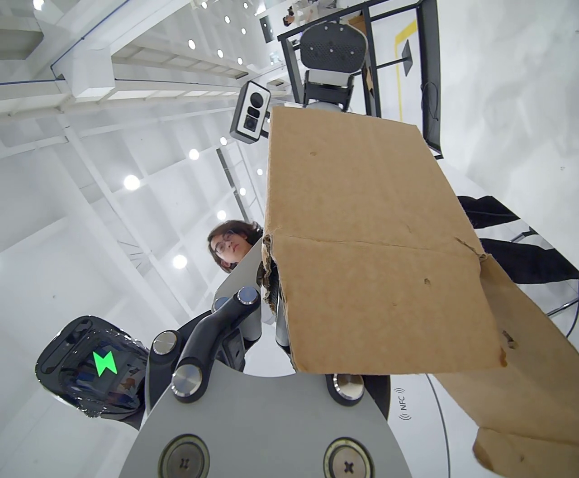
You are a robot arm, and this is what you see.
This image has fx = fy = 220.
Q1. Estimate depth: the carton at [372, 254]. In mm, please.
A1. About 80 mm.

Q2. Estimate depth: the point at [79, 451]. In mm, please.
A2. About 2322 mm.

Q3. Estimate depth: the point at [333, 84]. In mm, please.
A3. About 203 mm.

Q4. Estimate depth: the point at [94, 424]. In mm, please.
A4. About 2510 mm.

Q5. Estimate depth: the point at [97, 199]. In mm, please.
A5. About 2729 mm.

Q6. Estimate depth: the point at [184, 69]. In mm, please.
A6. About 4096 mm.

